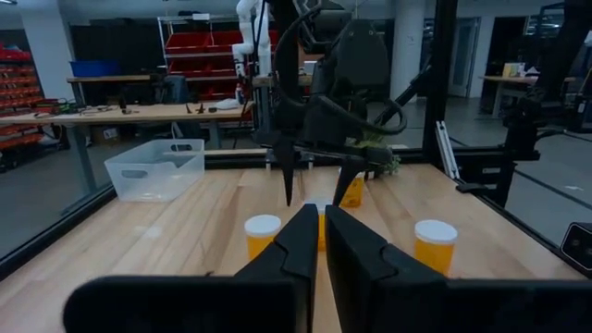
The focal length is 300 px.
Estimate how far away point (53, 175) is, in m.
2.961
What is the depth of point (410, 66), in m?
4.531
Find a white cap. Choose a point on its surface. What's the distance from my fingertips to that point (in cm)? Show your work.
Where the fingertips would meet: pixel (326, 221), depth ≈ 11.0 cm
White cap: pixel (435, 231), depth ≈ 34.2 cm
Ahead = object depth - fingertip depth = 34.2 - 11.0 = 23.2 cm
Right of the fingertips ≈ 14.7 cm
Down from the fingertips ≈ 5.3 cm
Total distance = sqrt(ahead^2 + right^2 + down^2) = sqrt(23.2^2 + 14.7^2 + 5.3^2) = 28.0 cm
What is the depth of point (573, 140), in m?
3.585
